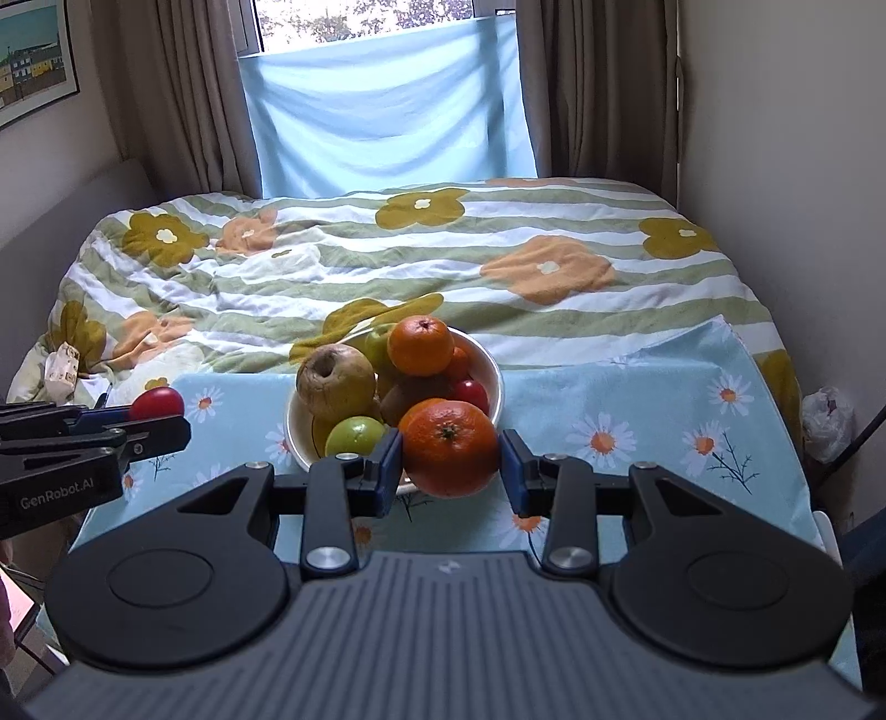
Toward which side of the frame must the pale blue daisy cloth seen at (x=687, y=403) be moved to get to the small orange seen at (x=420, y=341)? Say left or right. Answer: left
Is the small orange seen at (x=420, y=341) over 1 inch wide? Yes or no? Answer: yes
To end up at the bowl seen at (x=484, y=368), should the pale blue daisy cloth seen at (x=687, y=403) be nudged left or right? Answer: left
